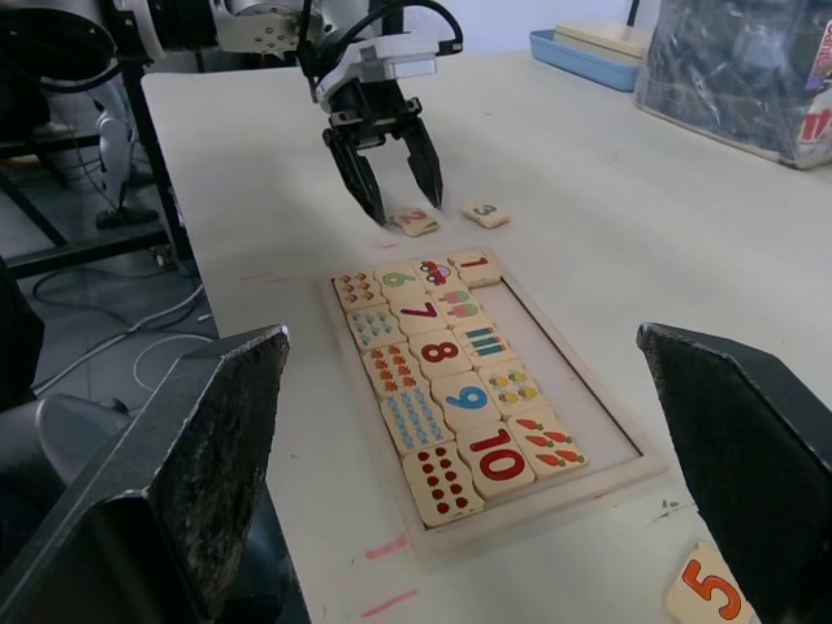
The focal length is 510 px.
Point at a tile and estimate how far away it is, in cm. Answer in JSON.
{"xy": [437, 475], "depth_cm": 23.1}
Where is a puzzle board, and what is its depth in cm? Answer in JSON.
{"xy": [489, 390], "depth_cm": 27.1}
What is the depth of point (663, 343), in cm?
9.1
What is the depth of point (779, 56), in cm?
51.6
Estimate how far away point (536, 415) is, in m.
0.260
